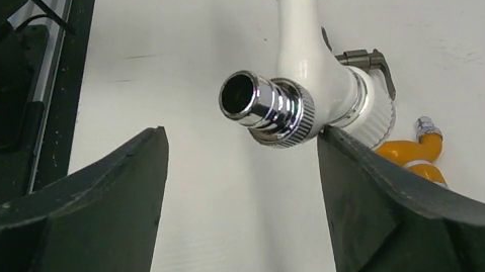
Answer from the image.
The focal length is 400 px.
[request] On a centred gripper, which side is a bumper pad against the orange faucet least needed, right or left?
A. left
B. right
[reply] A. left
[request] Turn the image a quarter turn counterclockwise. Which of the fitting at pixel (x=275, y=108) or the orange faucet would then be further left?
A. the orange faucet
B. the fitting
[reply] B. the fitting
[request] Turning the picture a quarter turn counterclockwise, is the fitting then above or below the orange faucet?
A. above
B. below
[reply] B. below
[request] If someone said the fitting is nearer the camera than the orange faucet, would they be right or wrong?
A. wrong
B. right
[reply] B. right
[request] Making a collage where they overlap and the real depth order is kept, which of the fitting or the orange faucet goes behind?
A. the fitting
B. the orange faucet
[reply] B. the orange faucet
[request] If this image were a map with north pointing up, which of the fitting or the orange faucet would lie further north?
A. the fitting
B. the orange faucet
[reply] A. the fitting
